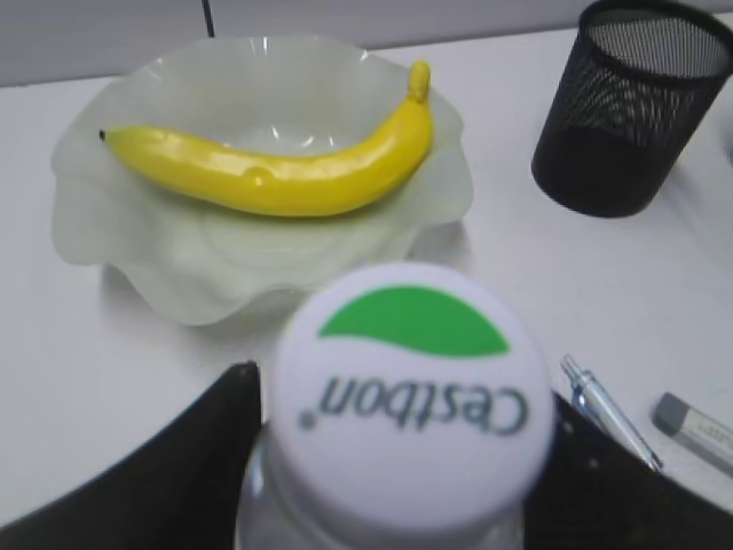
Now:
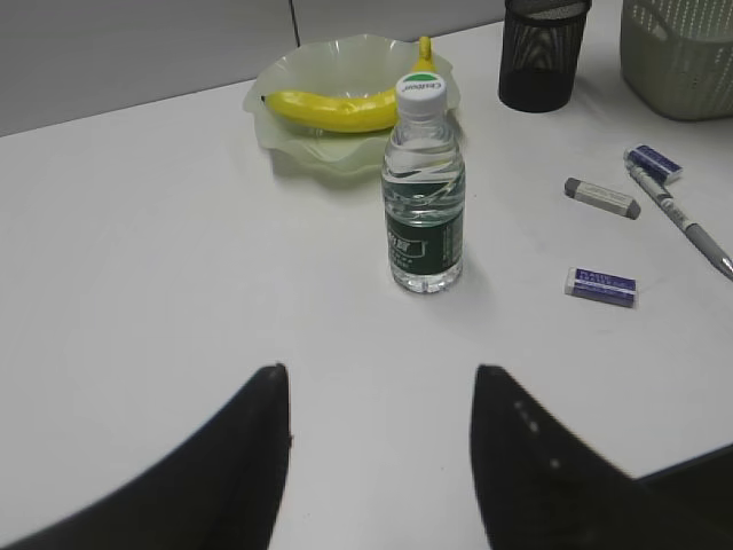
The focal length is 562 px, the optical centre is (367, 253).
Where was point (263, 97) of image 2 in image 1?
[104, 134]
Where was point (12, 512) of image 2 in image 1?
out of view
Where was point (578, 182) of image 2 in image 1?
[685, 409]
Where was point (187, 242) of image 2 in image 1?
out of view
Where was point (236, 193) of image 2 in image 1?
[21, 326]
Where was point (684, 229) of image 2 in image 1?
out of view
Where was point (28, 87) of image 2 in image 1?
out of view
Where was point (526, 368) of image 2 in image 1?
out of view
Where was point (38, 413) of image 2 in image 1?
out of view
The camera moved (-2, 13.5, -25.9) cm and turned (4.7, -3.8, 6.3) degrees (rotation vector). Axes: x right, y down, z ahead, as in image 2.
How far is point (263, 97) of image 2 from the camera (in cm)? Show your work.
Match in image 1: (104, 134)
Lens distortion: small
Without the rotation = (104, 134) rotated by (-4.7, 3.8, -6.3) degrees = (142, 210)
Disparity in x = 142 - 263 = -121 px
Pixels from centre = 142 - 367 = -225 px
Depth = (focal length · move right - pixels from centre · move ahead) / disparity = (562 · (-2) - (-225) · (-25.9)) / (-121) = (-1124 - 5827.5) / (-121) = -6951.5 / (-121) = 57.5 cm
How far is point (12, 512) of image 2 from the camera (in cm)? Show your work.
Match in image 1: out of view, so can't triangulate
Depth by eye ≈ 35.3 cm
